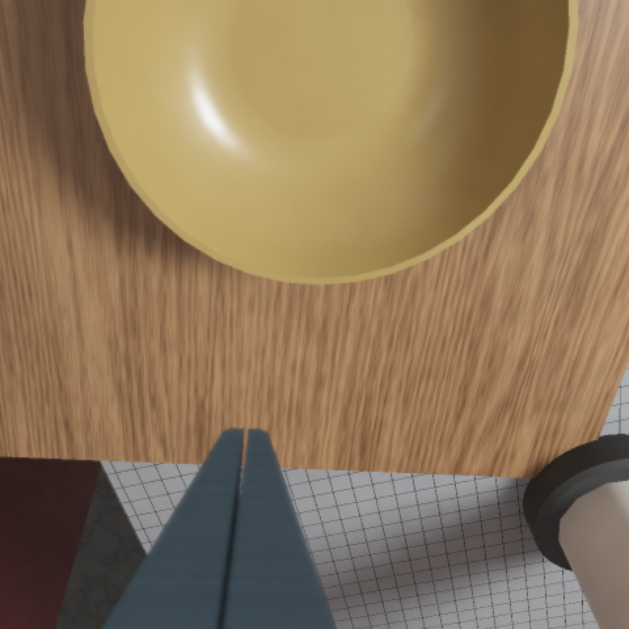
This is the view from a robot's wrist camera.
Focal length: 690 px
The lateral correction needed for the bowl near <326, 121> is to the right.
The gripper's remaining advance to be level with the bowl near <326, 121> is 18.8 cm.
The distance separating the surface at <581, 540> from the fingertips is 30.1 cm.
